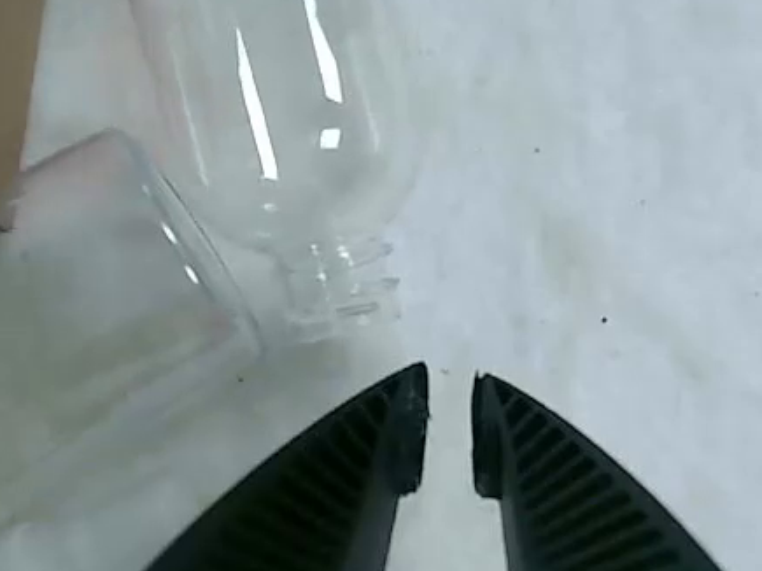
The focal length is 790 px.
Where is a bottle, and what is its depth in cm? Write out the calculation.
Pixel: (267, 39)
Opposite edges: (164, 125), (398, 74)
Apparent size = sqrt((398 - 164)**2 + (125 - 74)**2) = 239 px
True size ~ 4.9 cm
Depth = focal length * true size / apparent size = 790 * 4.9 / 239 = 16.2 cm
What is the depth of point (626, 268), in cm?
17.3
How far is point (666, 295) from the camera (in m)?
0.174
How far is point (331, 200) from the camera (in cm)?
16.1
